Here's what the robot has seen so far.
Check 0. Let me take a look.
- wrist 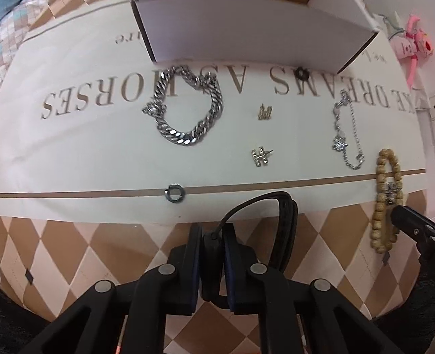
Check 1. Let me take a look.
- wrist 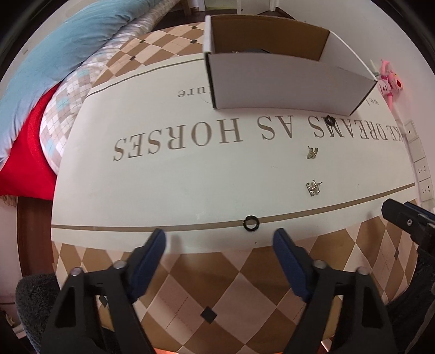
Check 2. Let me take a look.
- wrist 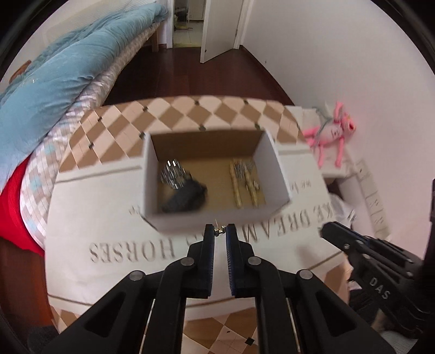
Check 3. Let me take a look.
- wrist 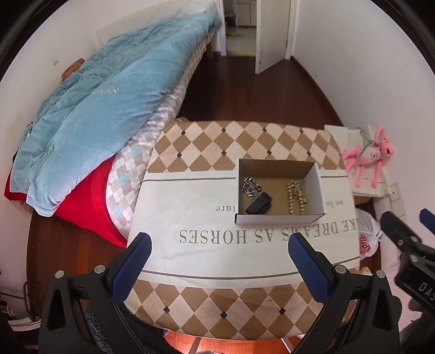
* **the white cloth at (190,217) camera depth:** 36.1 centimeters
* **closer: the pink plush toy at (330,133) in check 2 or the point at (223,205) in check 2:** The point at (223,205) in check 2
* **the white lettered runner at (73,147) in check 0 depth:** 14.2 centimeters
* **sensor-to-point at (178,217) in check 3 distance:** 36.3 centimeters
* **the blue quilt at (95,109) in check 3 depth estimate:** 33.1 centimeters
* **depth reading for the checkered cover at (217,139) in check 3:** 45.6 centimeters
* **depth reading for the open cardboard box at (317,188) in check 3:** 31.0 centimeters
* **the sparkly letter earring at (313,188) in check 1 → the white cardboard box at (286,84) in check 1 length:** 9.9 centimeters
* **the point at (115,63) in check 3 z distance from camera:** 72.7 centimeters
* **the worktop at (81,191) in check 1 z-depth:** 15.4 centimeters
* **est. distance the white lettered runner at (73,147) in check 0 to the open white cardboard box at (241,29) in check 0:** 16.3 centimeters
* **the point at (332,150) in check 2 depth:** 70.2 centimeters
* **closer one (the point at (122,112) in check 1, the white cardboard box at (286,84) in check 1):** The white cardboard box at (286,84) in check 1
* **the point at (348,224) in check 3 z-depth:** 31.8 centimeters
